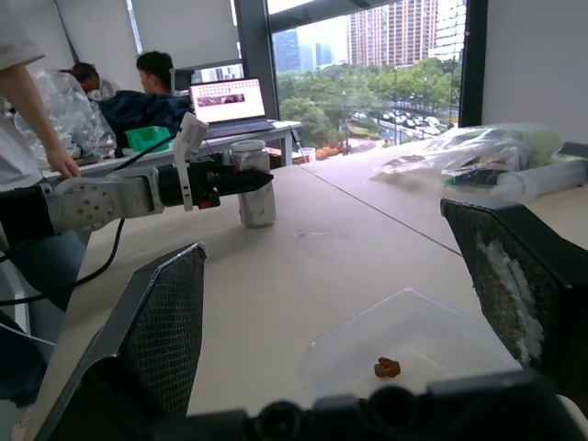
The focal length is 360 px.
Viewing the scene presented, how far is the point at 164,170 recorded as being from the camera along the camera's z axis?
43.4 cm

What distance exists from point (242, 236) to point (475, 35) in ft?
2.378

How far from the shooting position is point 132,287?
0.074 metres

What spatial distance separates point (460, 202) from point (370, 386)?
184mm

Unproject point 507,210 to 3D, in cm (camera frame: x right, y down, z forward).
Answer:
(4.6, -0.2, 7.6)

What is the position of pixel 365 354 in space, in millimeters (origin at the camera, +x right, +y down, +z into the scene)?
(55, 98, 261)

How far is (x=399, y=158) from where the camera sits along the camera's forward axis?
67.8cm

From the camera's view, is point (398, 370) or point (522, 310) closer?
point (522, 310)

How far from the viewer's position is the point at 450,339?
27.1 cm

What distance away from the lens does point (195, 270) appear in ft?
0.316

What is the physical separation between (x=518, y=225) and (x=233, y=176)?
40.0 cm

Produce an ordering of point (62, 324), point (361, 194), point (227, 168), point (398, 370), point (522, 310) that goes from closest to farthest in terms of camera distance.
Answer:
point (522, 310)
point (398, 370)
point (62, 324)
point (227, 168)
point (361, 194)

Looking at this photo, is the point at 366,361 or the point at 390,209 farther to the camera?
the point at 390,209

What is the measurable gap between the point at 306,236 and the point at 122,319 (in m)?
0.403

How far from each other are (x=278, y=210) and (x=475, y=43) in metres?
0.632

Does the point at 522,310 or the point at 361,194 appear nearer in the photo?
the point at 522,310

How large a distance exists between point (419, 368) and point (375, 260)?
0.520ft

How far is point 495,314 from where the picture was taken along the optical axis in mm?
79

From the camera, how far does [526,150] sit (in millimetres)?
608

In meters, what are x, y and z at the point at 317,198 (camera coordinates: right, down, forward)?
(0.045, -0.032, 0.597)

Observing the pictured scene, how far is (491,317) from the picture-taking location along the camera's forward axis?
0.266 feet

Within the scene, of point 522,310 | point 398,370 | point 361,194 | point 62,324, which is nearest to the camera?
point 522,310

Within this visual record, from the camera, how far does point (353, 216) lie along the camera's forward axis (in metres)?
0.515
